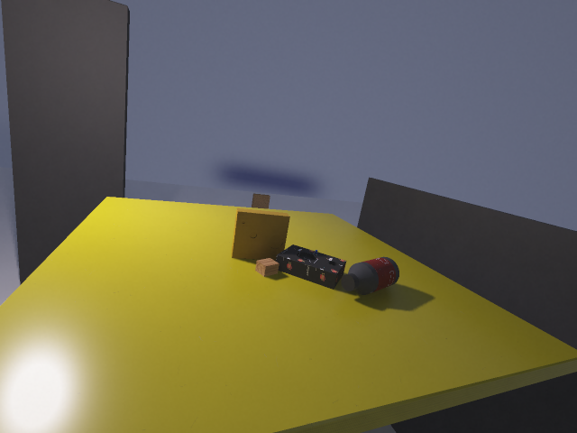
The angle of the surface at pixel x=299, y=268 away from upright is 1°.
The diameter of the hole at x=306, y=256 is 4.2 centimeters.
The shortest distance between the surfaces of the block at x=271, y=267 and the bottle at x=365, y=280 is 12.3 centimeters.
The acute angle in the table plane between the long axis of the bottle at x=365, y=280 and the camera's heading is 47°.
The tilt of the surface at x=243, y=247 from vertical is 0°.
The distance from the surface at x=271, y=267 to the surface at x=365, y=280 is 17.5 centimeters.
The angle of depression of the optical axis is 14°.
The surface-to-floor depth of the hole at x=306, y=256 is 0.9 centimeters.
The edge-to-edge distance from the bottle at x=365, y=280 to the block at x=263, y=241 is 14.8 centimeters.
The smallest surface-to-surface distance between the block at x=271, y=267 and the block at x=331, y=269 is 0.7 centimeters.
